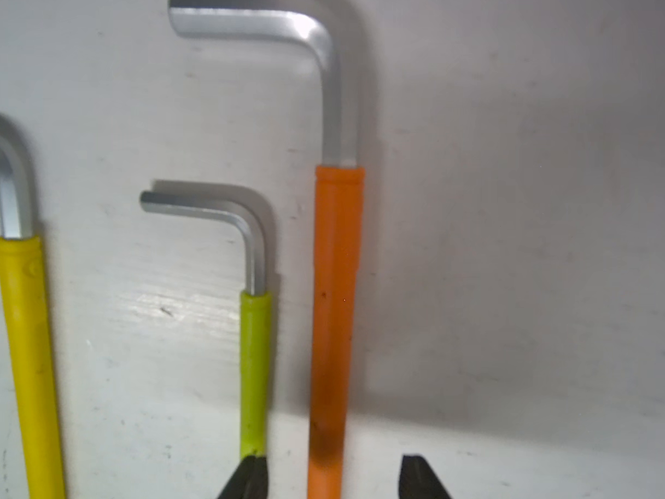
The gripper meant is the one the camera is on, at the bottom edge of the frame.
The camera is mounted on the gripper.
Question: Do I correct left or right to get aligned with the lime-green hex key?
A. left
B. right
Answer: A. left

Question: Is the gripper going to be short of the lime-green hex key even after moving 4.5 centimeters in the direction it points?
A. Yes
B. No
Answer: B. No

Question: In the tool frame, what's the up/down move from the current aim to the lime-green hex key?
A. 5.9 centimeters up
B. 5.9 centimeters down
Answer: A. 5.9 centimeters up

